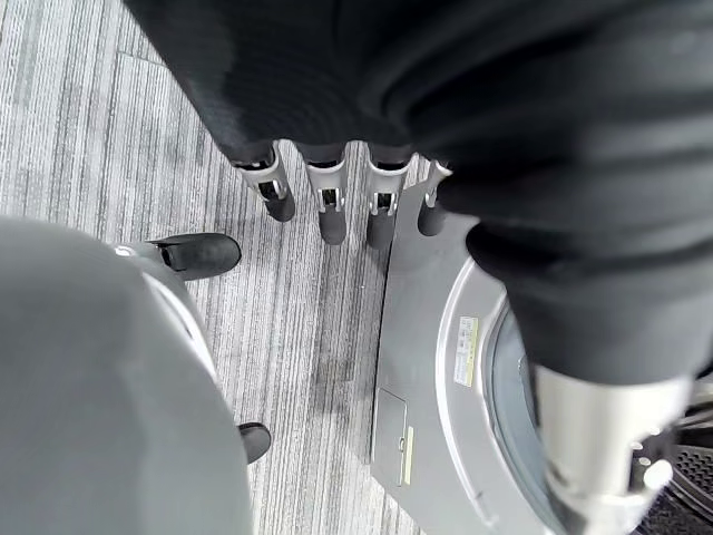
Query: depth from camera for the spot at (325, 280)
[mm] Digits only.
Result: 610
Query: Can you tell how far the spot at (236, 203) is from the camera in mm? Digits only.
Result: 546
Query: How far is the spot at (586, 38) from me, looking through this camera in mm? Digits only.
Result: 50
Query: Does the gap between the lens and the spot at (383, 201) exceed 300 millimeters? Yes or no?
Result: no
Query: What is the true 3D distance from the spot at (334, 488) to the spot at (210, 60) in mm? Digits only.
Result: 718
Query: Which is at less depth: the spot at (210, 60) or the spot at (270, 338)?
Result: spot at (210, 60)
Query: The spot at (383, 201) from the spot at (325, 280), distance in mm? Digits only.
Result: 450
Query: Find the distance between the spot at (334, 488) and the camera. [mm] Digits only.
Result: 653
